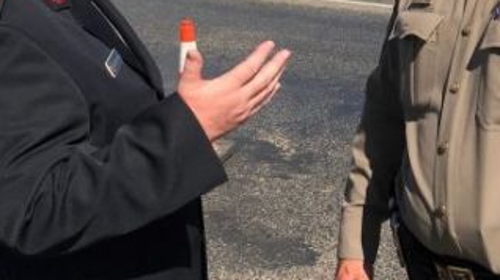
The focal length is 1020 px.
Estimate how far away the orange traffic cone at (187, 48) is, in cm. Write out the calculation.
Edge pixels: (184, 17), (182, 72)
Actual span ≈ 29.0 cm
Span in pixels = √((184 − 182)² + (72 − 17)²) = 55 px
Depth = focal length × actual span ÷ span in pixels = 1020 × 29.0 ÷ 55 = 537.8 cm
